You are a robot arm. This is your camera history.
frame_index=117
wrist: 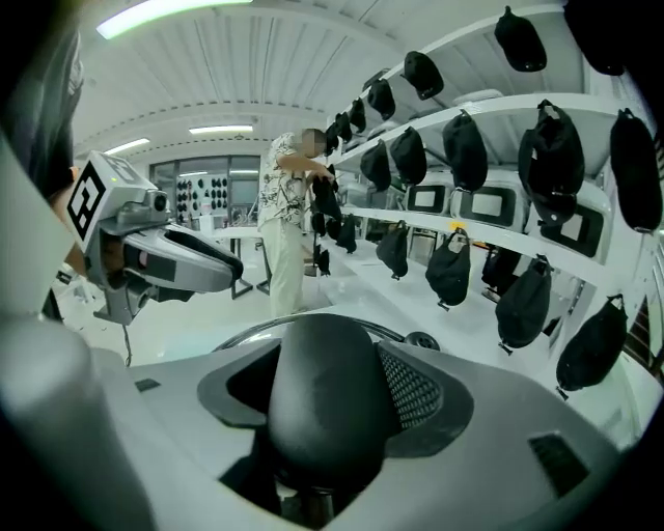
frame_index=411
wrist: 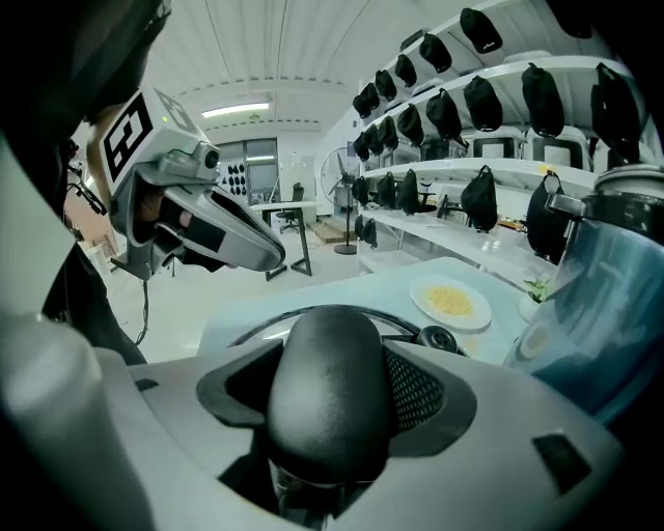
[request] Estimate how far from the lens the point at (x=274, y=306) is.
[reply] About 24cm
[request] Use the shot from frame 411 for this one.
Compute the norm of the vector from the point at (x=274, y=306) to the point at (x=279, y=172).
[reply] About 426cm
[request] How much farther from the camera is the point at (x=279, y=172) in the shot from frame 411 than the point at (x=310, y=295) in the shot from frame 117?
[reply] 165cm
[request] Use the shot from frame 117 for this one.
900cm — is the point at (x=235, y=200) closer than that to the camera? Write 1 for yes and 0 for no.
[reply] 1
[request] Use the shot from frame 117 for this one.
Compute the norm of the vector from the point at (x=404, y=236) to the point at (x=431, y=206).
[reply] About 29cm
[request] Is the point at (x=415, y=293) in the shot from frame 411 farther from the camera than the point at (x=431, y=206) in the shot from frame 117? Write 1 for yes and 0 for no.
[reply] 0
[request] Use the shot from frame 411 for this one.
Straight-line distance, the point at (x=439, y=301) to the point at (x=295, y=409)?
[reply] About 27cm
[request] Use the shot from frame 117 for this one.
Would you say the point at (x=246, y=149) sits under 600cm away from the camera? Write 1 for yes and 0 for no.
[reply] 1
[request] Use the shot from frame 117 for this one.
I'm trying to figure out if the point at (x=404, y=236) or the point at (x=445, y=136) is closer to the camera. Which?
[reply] The point at (x=445, y=136)
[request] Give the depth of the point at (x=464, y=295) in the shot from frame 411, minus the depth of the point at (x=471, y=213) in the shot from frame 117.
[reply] -26cm
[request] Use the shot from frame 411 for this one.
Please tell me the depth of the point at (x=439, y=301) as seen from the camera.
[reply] About 24cm
